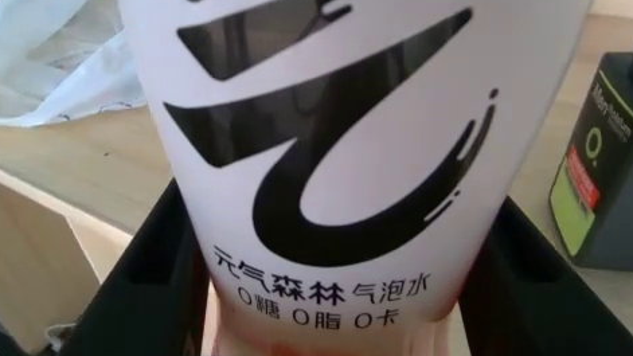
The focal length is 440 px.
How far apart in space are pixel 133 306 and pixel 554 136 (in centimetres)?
35.5

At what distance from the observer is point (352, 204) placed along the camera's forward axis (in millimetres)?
66

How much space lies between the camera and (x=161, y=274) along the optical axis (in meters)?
0.089

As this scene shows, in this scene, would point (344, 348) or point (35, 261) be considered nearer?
point (344, 348)

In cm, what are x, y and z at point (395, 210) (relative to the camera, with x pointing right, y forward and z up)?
(1.2, 6.7, -0.5)

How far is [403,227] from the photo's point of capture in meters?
0.069

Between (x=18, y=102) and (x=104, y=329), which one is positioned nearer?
(x=104, y=329)

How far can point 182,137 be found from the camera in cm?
6.7

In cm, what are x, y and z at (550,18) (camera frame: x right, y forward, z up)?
(2.8, 5.5, 1.9)

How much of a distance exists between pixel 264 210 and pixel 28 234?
1304mm

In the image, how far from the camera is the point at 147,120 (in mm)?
403

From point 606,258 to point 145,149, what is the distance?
1.079 feet

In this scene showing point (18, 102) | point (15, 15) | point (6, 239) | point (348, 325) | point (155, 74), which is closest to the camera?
point (155, 74)

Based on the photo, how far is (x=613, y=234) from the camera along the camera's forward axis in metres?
0.223

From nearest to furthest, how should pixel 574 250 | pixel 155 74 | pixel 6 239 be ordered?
pixel 155 74
pixel 574 250
pixel 6 239

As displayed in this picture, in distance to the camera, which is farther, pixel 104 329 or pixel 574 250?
pixel 574 250

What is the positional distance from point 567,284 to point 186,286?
69mm

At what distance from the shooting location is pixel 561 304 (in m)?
0.079

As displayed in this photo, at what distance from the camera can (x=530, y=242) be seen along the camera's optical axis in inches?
3.63

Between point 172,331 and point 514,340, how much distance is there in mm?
58

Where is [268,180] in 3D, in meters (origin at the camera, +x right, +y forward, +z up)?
(-0.007, 0.064, 0.000)

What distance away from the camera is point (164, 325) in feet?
0.238

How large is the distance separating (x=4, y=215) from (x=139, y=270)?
1229mm
